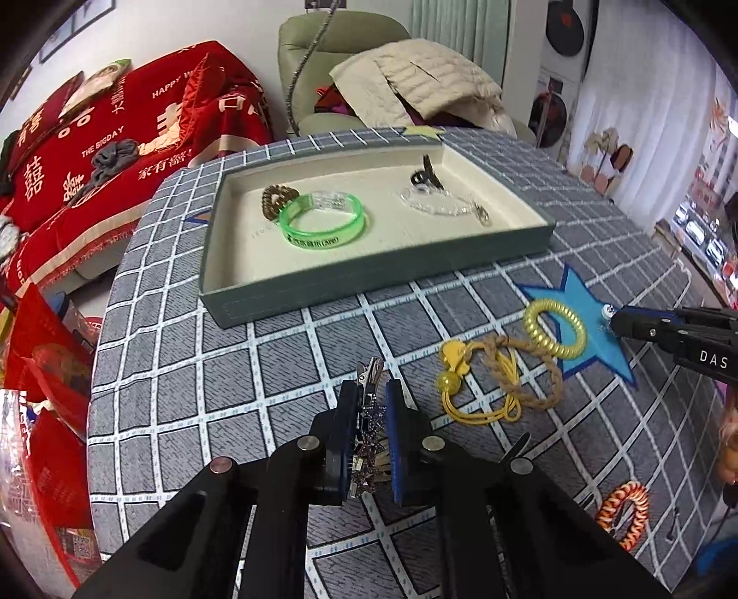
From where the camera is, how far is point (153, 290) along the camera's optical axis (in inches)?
7.89

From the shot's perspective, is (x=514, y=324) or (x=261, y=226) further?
(x=261, y=226)

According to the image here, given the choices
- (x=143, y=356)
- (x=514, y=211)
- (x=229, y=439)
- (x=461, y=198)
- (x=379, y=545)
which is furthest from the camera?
(x=461, y=198)

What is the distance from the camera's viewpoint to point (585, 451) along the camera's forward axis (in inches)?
4.89

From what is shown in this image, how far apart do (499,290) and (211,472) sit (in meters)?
0.214

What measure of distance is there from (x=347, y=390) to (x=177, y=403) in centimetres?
11.9

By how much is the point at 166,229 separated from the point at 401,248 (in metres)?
0.278

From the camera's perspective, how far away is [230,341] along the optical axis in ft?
0.566

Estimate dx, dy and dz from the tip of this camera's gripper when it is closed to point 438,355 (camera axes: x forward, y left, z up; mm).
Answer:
(40, -41, 10)

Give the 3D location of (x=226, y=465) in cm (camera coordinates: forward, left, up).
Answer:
(6.6, 4.2, -4.3)

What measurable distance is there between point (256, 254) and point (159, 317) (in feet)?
0.327

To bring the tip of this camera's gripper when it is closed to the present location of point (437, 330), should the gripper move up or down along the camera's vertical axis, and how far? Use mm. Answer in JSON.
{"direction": "up", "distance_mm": 25}

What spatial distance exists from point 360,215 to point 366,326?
0.343ft

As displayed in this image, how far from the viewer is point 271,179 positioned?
300 millimetres

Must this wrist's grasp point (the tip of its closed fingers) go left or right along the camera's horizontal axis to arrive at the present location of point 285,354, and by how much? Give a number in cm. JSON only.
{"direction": "left", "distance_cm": 5.3}

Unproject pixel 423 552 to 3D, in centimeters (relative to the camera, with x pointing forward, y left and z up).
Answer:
(10.0, -2.5, -11.4)

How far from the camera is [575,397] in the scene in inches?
5.83

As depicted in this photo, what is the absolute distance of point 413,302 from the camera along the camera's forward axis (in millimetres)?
196

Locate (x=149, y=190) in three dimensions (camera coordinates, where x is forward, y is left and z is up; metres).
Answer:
(0.710, 0.794, 0.446)

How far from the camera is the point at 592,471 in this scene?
11.5 cm

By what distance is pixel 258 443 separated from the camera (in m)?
0.133

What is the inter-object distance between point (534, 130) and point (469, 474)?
2115mm

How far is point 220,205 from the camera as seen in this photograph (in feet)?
0.784

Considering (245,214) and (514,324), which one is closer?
(514,324)

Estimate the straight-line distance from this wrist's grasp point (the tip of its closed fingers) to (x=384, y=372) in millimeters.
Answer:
33

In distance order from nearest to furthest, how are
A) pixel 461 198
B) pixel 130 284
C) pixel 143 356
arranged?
1. pixel 143 356
2. pixel 130 284
3. pixel 461 198

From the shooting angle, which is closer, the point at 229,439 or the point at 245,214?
the point at 229,439
